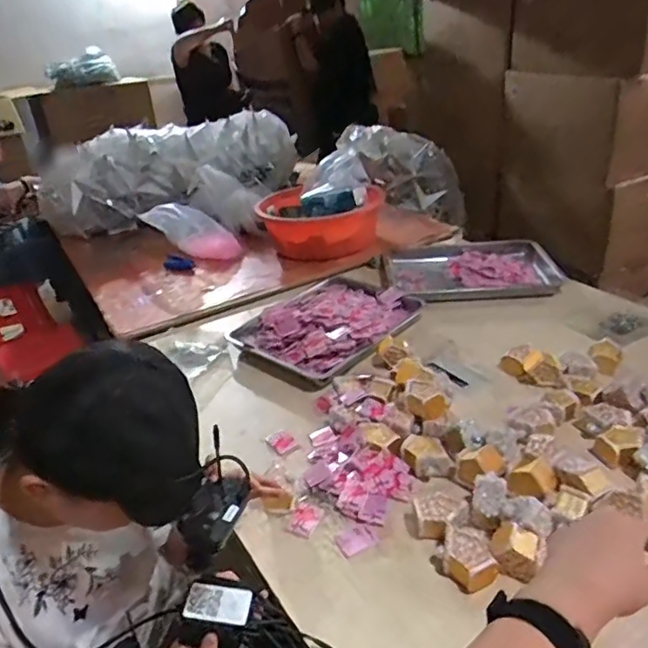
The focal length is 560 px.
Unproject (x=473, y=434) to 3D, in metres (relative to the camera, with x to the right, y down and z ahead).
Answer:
(0.270, 0.199, 1.012)

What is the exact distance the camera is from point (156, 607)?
94.2cm

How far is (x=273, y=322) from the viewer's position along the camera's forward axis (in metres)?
1.44

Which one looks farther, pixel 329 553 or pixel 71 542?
pixel 329 553

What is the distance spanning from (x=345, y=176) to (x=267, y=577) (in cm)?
140.2

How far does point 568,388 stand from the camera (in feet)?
3.69

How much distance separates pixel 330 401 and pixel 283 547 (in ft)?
1.10

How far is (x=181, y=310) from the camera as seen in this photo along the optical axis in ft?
5.34

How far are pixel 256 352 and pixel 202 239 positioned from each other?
0.66 meters

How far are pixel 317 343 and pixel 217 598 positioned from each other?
678 millimetres

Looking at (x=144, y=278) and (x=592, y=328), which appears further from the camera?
(x=144, y=278)

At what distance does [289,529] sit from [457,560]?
268 millimetres

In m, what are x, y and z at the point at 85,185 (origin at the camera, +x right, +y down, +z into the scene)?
(-0.899, -0.524, 2.115)

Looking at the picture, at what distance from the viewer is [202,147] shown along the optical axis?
7.414 feet

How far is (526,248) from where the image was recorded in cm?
171.2

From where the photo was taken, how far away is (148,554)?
898mm

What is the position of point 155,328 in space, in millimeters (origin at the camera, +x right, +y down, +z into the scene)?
(-451, 13, 1501)

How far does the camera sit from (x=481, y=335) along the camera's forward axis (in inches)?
56.51

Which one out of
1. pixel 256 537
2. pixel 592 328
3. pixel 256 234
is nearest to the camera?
pixel 256 537

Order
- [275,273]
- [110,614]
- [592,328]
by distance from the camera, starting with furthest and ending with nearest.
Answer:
[275,273] → [592,328] → [110,614]

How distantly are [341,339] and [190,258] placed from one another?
80.1 centimetres

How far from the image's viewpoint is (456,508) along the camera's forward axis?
868mm

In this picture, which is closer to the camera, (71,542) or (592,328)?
(71,542)
